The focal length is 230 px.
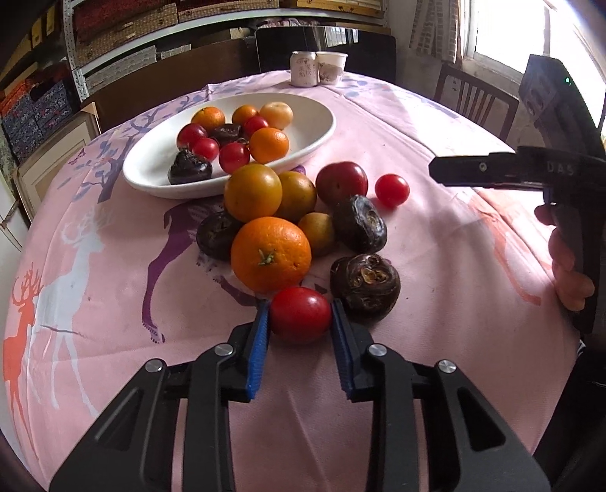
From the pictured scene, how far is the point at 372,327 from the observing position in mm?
126

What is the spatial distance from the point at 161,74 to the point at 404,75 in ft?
4.94

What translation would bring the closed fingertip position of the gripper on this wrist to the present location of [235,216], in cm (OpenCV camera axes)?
(-3.8, -5.5, 0.5)

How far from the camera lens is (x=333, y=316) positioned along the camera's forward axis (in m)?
0.11

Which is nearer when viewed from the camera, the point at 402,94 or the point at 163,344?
the point at 163,344

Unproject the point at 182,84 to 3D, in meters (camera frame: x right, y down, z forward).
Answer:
(-0.572, -0.803, 0.817)

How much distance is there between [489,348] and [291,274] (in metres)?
0.14

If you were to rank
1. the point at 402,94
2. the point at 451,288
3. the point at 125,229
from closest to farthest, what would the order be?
the point at 451,288 → the point at 125,229 → the point at 402,94

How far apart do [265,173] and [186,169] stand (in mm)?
97

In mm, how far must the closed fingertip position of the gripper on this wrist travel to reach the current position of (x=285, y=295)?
25

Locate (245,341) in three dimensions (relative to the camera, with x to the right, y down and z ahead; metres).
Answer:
(-0.021, 0.037, 0.086)

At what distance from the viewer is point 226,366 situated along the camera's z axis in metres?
0.07

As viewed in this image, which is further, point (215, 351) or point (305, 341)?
point (305, 341)

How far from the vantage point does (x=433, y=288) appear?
13.8 cm

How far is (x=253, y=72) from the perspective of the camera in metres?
0.94

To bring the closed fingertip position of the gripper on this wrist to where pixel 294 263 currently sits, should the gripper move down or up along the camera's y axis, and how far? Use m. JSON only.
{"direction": "up", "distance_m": 0.027}

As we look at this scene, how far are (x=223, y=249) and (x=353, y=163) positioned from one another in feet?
0.38

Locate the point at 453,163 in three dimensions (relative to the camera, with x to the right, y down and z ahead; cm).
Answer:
(10.0, -5.6, 12.0)

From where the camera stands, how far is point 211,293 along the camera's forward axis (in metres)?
0.14

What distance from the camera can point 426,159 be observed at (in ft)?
0.78

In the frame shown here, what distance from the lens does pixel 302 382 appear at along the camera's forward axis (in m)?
0.11

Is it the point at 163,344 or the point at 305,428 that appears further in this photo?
the point at 163,344

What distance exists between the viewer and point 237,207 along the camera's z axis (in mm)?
130

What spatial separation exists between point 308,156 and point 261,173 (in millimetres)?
77

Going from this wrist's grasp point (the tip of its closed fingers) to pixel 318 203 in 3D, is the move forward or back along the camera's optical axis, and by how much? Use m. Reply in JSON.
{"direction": "forward", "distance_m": 0.056}

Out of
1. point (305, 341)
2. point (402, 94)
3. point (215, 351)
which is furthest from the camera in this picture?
point (402, 94)

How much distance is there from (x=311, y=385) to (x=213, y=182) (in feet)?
0.48
